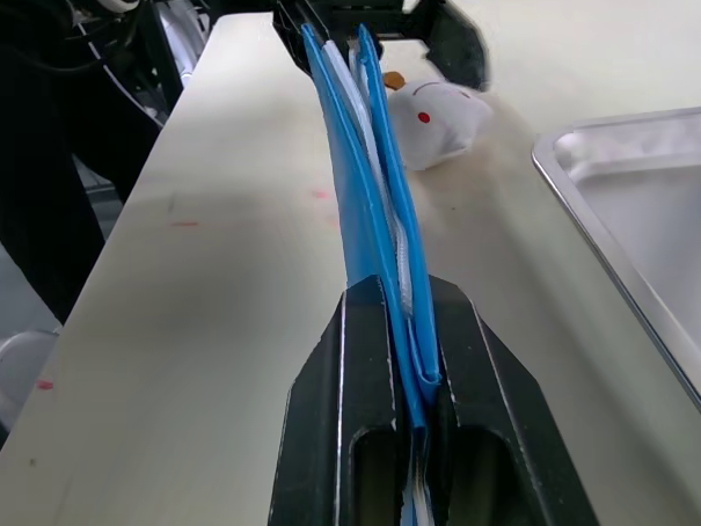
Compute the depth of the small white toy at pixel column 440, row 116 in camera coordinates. Roughly 24.9 cm.
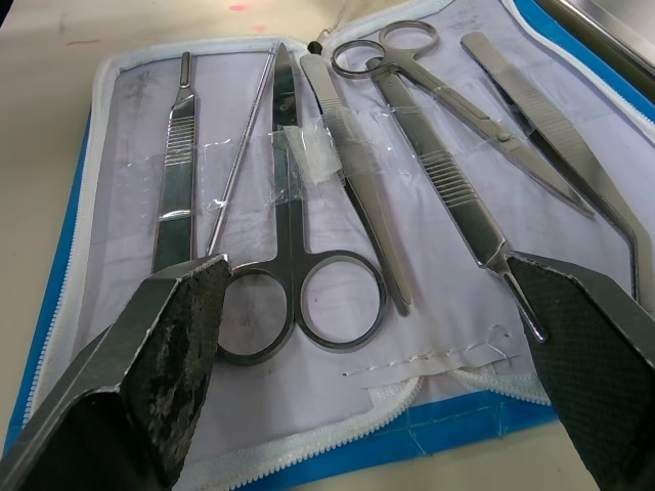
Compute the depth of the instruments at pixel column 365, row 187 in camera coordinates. Roughly 11.7 cm.
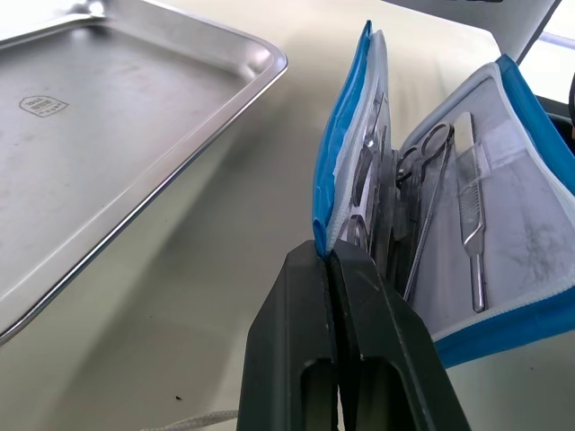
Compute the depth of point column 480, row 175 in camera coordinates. Roughly 12.8 cm.
